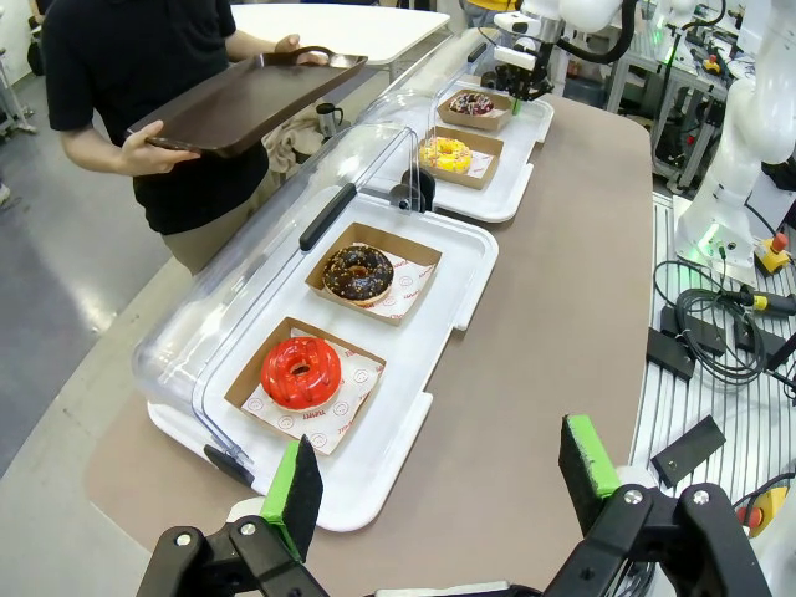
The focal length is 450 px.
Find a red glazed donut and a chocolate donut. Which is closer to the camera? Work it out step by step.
Red glazed donut: at (300, 376), depth ≈ 48.8 cm
Chocolate donut: at (357, 274), depth ≈ 58.9 cm
Compare the depths: 48.8 < 58.9
Closer: red glazed donut
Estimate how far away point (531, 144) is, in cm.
80.4
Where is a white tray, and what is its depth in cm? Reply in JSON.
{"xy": [361, 472], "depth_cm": 45.2}
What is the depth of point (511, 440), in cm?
47.9
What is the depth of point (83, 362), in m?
1.51
